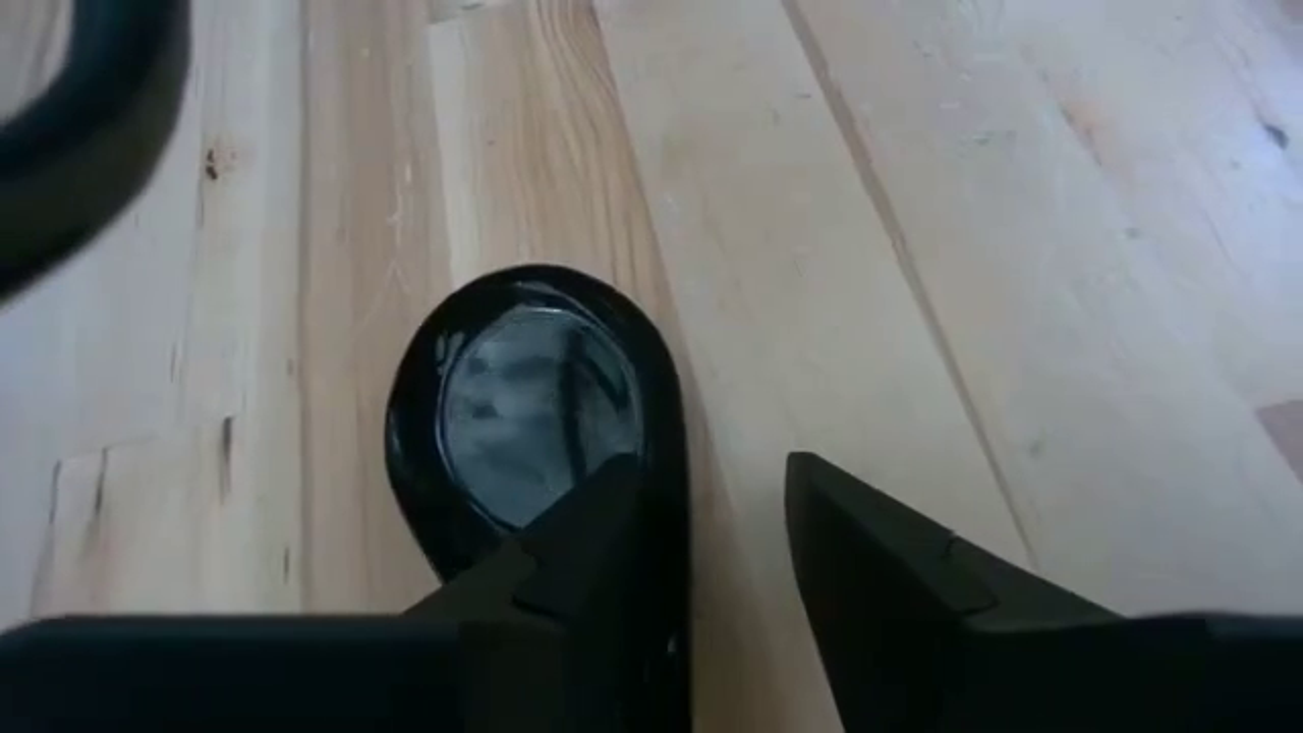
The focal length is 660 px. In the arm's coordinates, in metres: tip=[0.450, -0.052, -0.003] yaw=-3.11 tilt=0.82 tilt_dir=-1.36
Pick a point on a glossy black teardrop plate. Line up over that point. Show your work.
Glossy black teardrop plate: at (532, 416)
Going straight down, the gripper lands at: (720, 496)
Gap right in the picture ≈ -0.031 m
Gap up in the picture ≈ 0.012 m
Picture right, in the arm's axes = (cos(yaw), sin(yaw)) = (cos(-3.11), sin(-3.11)) = (-1.000, -0.032)
Picture up, in the arm's axes = (-sin(yaw), cos(yaw)) = (0.032, -1.000)
Move = gap right × picture right + gap up × picture up = -0.031 × (-1.000, -0.032) + 0.012 × (0.032, -1.000) = (0.031, -0.011) m
Target = tip + move = (0.450, -0.052) + (0.031, -0.011) = (0.481, -0.063) m
Length of the move = √(0.031² + (-0.011)²) = 0.033 m
Already lined up (within 0.02 m)? 0.033 ≥ 0.02, so no
